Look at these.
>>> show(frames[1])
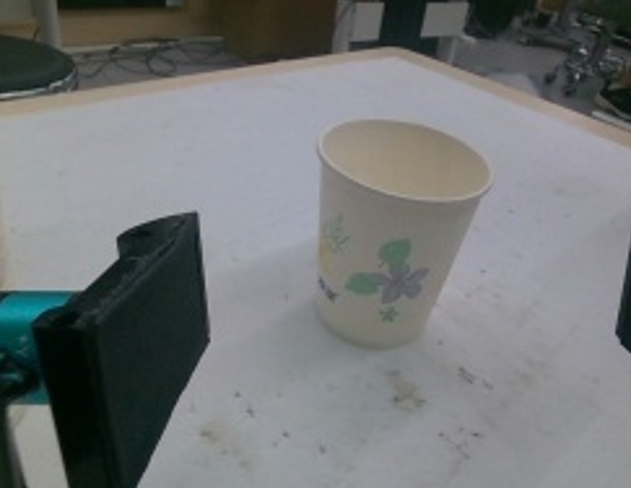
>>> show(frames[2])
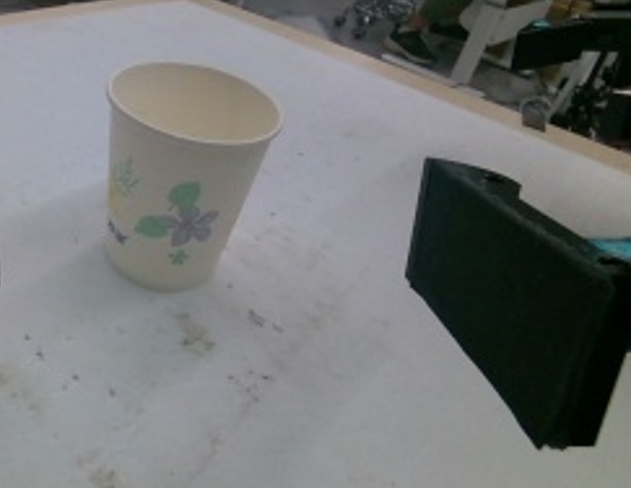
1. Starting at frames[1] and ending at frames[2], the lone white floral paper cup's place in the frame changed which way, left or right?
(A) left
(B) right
(A) left
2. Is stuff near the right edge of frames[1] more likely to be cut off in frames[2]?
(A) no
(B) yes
(A) no
